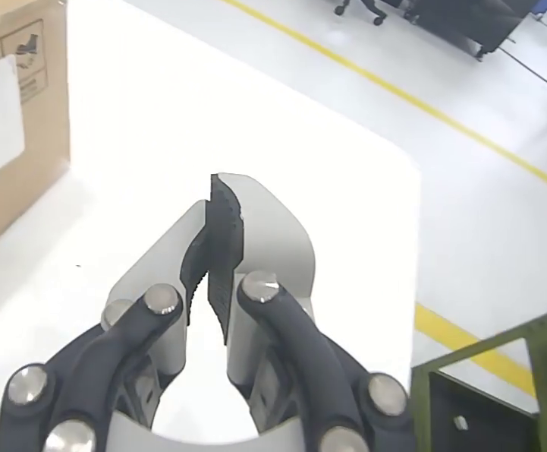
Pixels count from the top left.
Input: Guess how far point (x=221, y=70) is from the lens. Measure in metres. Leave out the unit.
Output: 0.50
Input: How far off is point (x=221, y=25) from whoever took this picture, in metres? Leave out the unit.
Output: 1.90
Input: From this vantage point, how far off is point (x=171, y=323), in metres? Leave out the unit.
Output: 0.08
